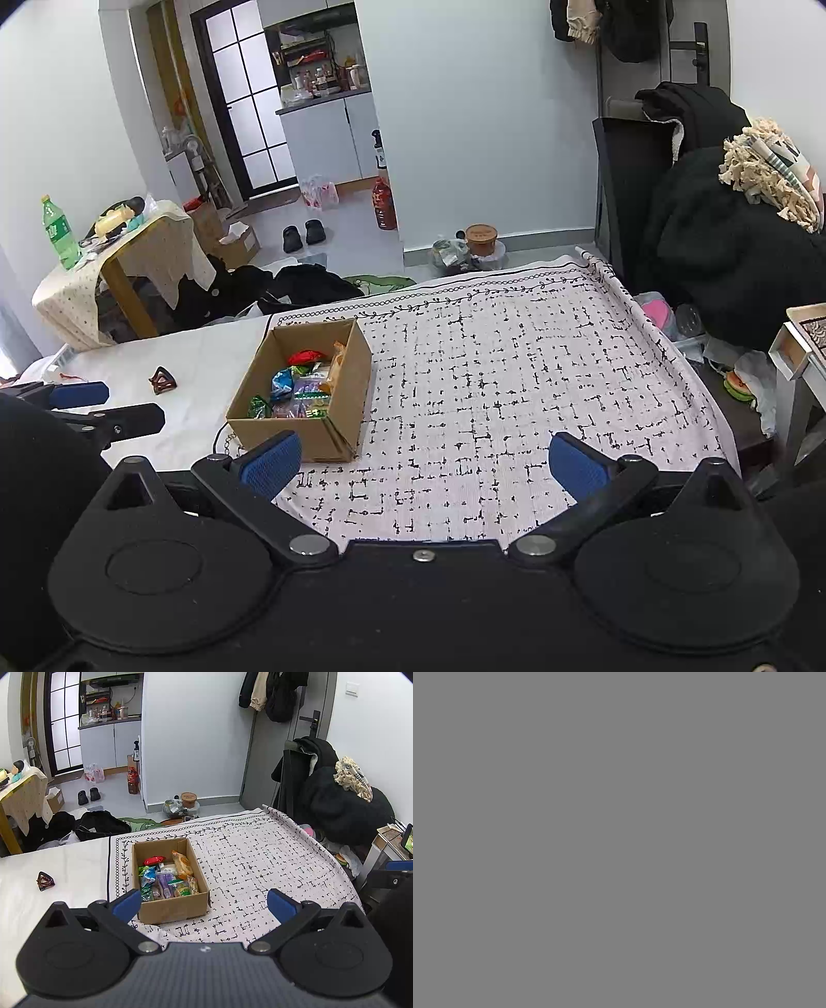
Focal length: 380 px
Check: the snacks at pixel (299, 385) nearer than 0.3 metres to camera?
no

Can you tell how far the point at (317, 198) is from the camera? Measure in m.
Around 2.43 metres.

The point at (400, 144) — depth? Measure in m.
1.44 metres.

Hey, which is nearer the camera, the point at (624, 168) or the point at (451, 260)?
Pretty sure it's the point at (624, 168).

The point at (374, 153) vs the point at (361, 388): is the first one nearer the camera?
no

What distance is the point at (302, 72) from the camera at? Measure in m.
I'd estimate 2.32 metres.

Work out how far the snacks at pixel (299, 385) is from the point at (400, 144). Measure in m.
Somewhere around 1.24 metres.

